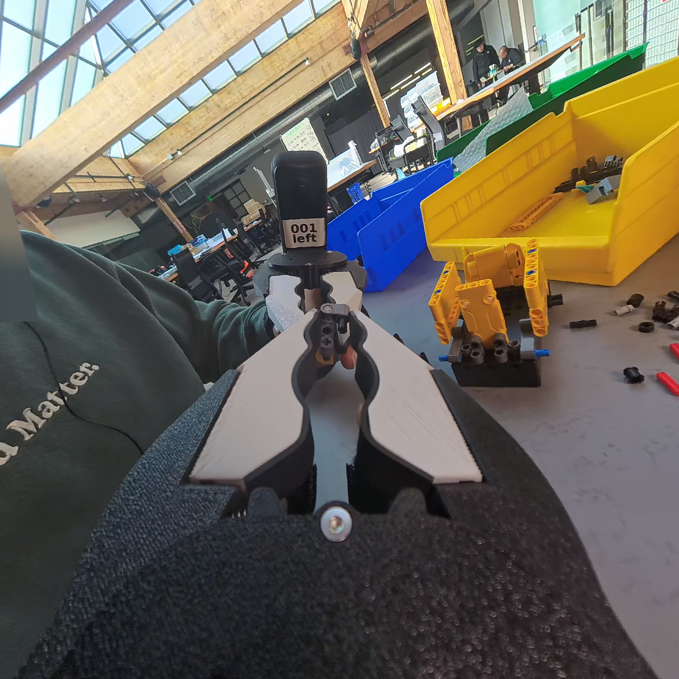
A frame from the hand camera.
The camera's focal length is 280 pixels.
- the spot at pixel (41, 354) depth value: 22.4 centimeters
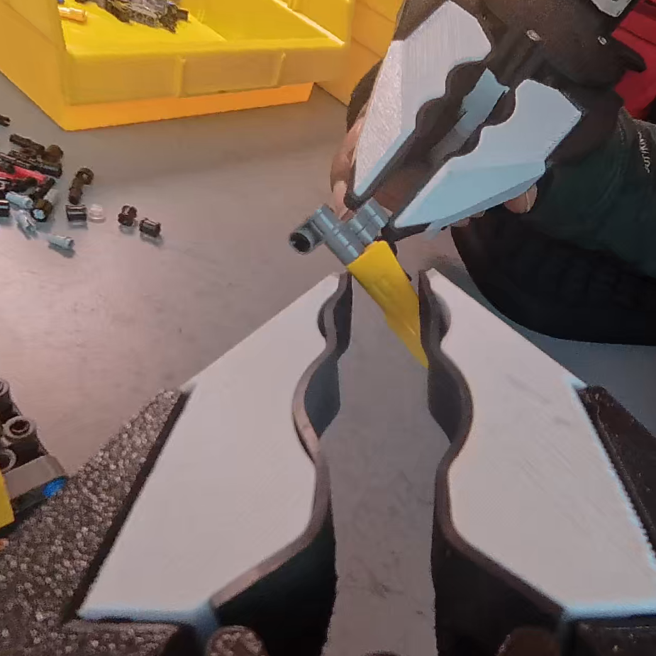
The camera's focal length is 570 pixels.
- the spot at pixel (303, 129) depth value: 41.6 centimeters
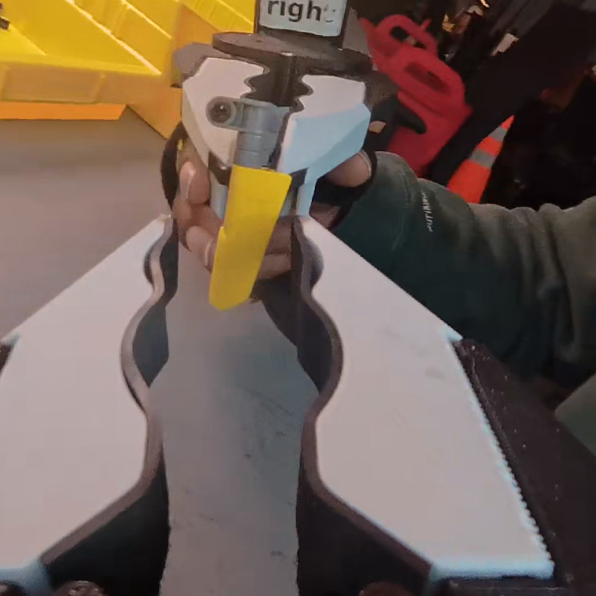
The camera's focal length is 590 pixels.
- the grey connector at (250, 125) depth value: 14.3 centimeters
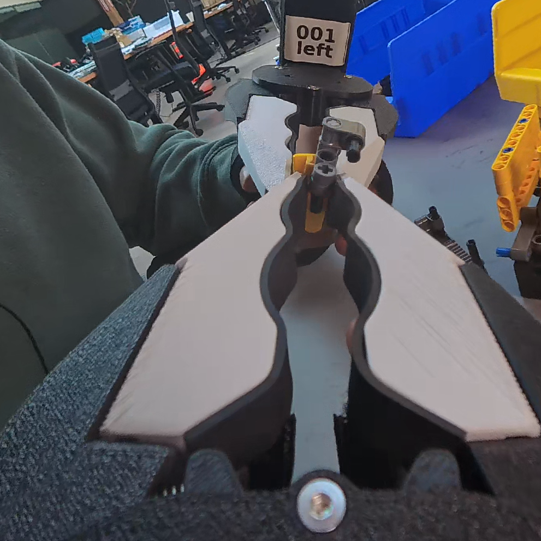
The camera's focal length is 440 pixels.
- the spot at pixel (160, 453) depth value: 6.6 centimeters
